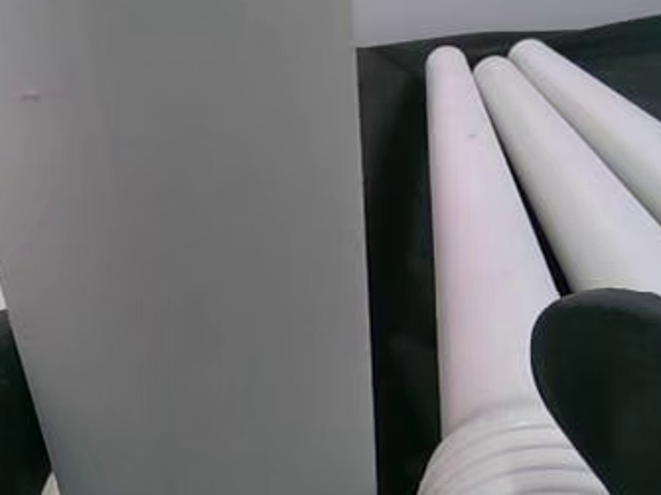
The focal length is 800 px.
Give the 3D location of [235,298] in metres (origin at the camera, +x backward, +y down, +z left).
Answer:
(-0.067, 0.004, 0.008)

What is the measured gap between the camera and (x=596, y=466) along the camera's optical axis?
92mm

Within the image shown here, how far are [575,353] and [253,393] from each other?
0.142ft

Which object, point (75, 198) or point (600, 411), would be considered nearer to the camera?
point (75, 198)

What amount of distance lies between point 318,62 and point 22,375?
0.138ft

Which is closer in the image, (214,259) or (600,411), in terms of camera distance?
(214,259)

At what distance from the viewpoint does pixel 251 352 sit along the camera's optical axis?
0.070 m

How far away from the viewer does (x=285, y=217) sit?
0.068m

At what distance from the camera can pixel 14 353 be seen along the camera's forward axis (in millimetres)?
77

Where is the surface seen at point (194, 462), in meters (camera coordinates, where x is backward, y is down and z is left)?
(-0.072, 0.020, 0.013)

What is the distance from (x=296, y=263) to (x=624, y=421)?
4.1 cm

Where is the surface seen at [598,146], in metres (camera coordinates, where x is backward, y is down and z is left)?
(-0.337, -0.041, -0.108)

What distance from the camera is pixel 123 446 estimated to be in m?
0.072

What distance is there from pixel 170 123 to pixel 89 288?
0.016 meters

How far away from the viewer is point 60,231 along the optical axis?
0.064 metres

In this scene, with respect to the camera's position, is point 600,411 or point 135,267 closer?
point 135,267

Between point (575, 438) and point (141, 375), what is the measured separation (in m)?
0.055

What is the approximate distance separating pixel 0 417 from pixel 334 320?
3.3cm

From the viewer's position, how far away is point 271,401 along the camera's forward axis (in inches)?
2.82

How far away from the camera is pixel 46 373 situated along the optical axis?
72mm

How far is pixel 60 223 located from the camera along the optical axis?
6.4 centimetres
